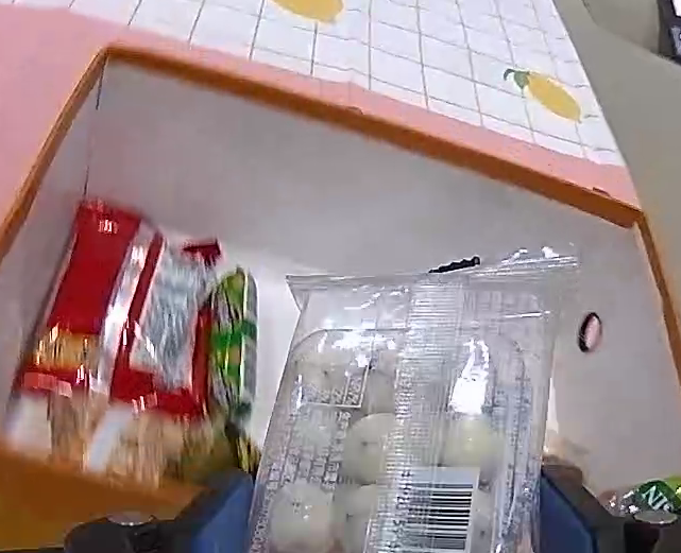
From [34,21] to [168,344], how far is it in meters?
0.309

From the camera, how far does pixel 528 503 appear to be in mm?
134

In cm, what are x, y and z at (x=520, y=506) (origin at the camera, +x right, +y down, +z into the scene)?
(3.1, 4.1, 13.4)

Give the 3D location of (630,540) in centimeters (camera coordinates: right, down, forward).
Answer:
(4.1, 3.8, 10.4)

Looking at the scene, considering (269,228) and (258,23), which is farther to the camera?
(258,23)

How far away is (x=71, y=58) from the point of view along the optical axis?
51.3 cm

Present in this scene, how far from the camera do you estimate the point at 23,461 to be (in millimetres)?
213

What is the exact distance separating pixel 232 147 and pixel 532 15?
53.9 cm

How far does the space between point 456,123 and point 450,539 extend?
0.511 metres

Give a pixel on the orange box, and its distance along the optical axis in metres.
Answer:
(310, 187), 0.404 metres

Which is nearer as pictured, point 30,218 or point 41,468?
point 41,468

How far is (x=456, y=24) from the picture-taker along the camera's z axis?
2.388ft

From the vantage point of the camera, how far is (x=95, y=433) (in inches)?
11.57

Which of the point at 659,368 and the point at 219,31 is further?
the point at 219,31

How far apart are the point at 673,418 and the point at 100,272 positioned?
0.908 ft

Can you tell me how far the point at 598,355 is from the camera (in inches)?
16.16

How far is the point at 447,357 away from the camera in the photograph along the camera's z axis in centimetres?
15.5

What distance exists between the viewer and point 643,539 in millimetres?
102
